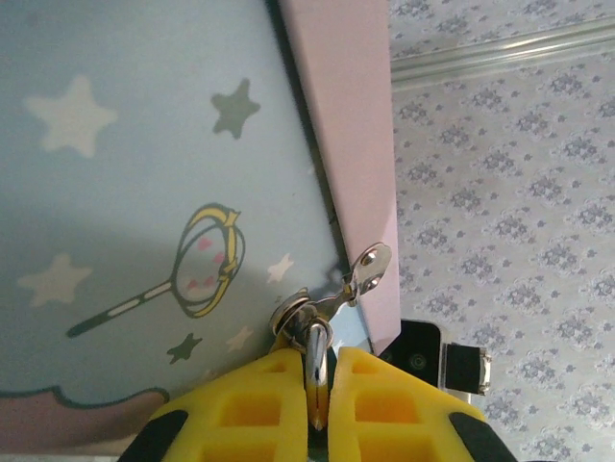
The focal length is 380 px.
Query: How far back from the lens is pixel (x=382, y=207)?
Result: Maybe 9.1 centimeters.
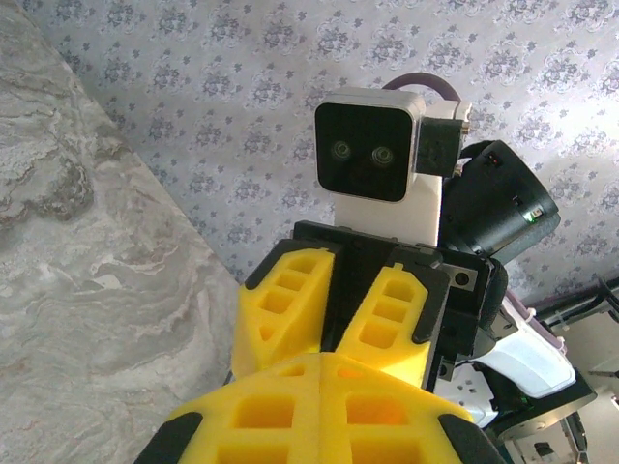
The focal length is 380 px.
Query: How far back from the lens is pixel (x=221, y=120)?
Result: Maybe 65.1 centimeters.
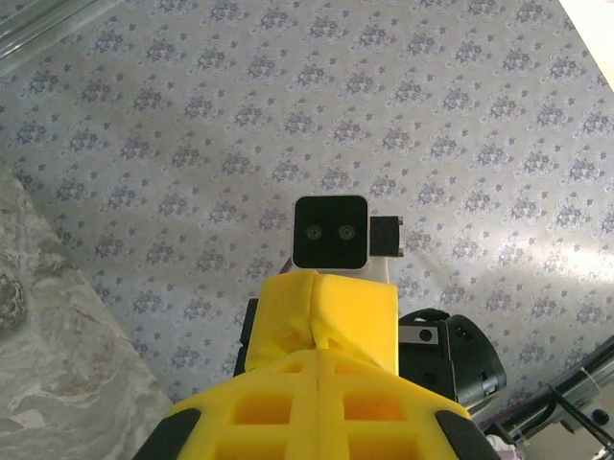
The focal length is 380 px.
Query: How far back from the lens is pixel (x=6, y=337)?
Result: Maybe 39.1 centimeters.
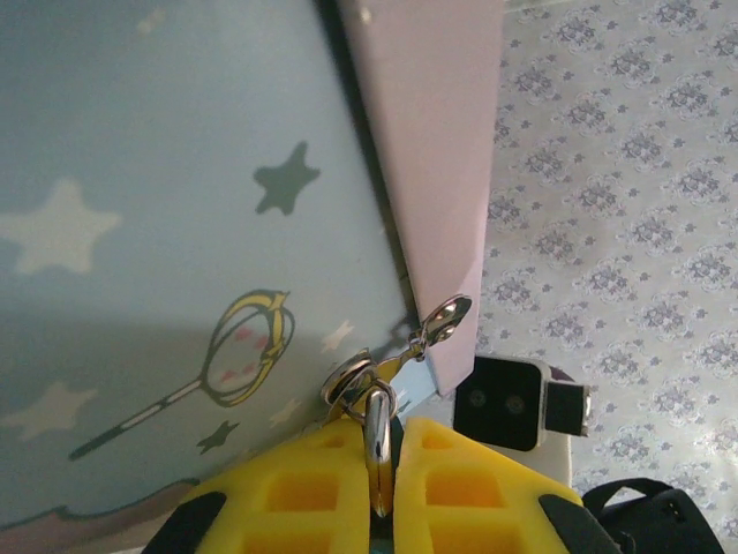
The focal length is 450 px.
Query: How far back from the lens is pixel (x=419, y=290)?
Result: Maybe 9.8 centimeters.
